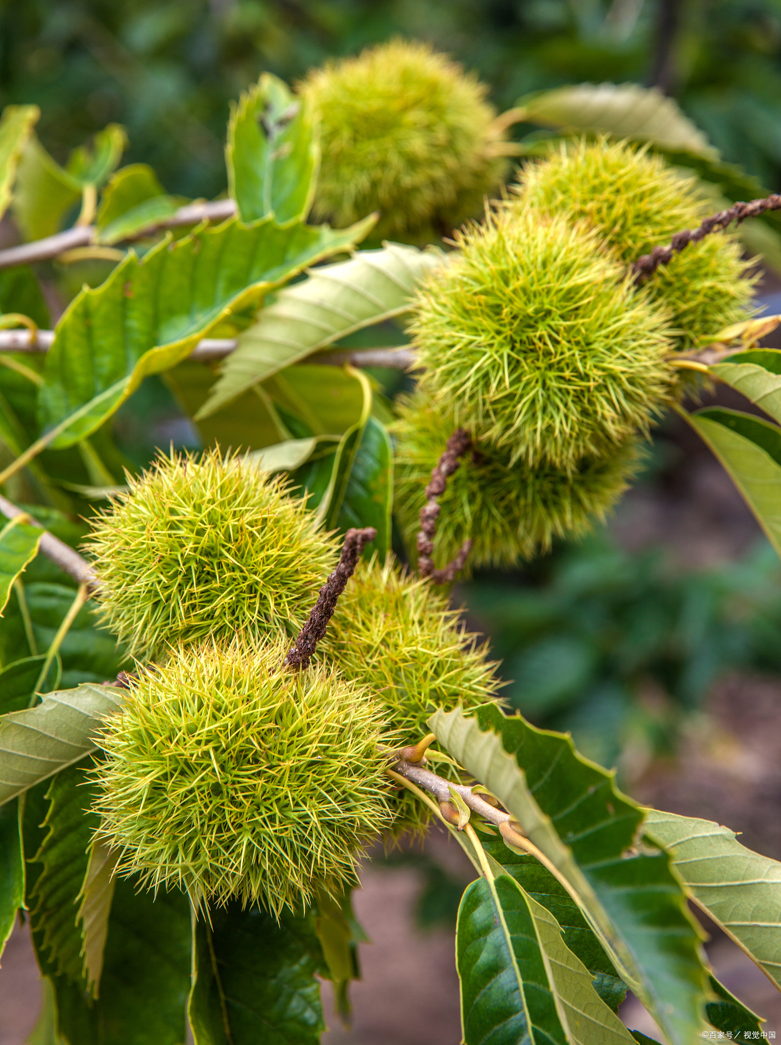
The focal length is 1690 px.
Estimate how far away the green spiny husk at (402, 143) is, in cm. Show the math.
Opposite edges: (320, 141), (501, 141)
Physical span ≈ 5.2 cm
Span in pixels = 501 − 320 = 181 px
Distance from the camera = focal length × physical span / span in pixels = 1690 × 5.2 / 181 = 48.6 cm
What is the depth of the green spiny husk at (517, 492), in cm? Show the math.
Opposite edges: (393, 470), (633, 470)
Physical span ≈ 6.0 cm
Span in pixels = 633 − 393 = 240 px
Distance from the camera = focal length × physical span / span in pixels = 1690 × 6.0 / 240 = 42.2 cm
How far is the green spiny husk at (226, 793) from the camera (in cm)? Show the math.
Opposite edges: (93, 776), (383, 776)
Physical span ≈ 6.0 cm
Span in pixels = 383 − 93 = 290 px
Distance from the camera = focal length × physical span / span in pixels = 1690 × 6.0 / 290 = 35.0 cm
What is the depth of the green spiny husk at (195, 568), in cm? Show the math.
Opposite edges: (83, 545), (339, 545)
Physical span ≈ 5.6 cm
Span in pixels = 339 − 83 = 256 px
Distance from the camera = focal length × physical span / span in pixels = 1690 × 5.6 / 256 = 37.0 cm
